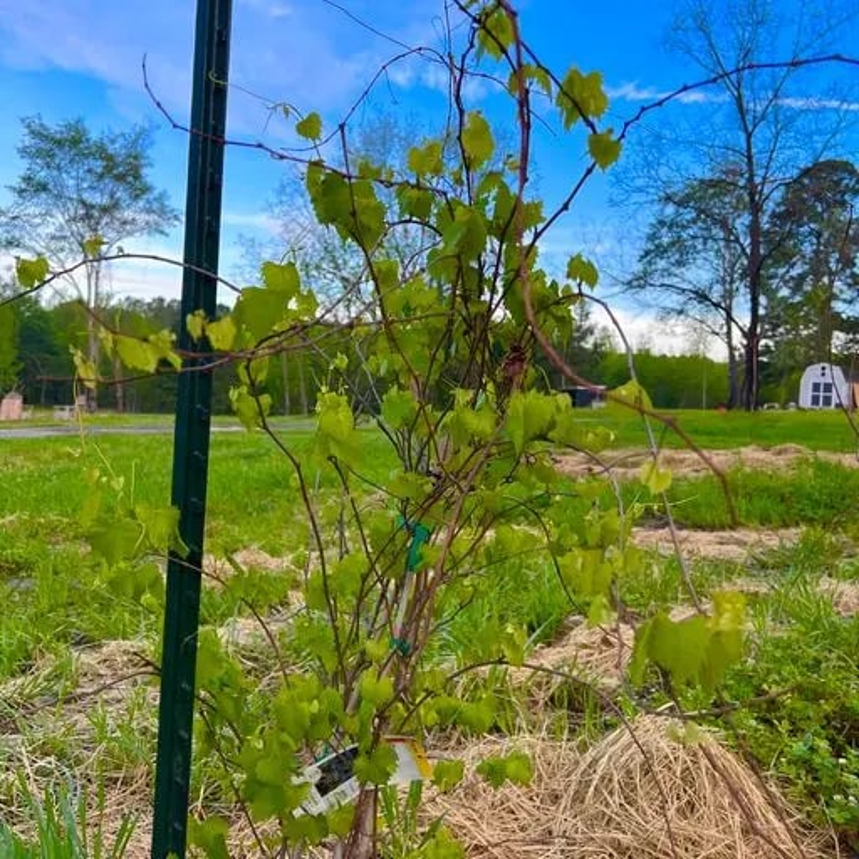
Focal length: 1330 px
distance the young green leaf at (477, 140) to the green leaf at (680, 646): 0.65 m
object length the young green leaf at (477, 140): 0.06 m
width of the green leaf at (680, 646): 0.07 m
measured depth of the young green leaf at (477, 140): 1.53 m
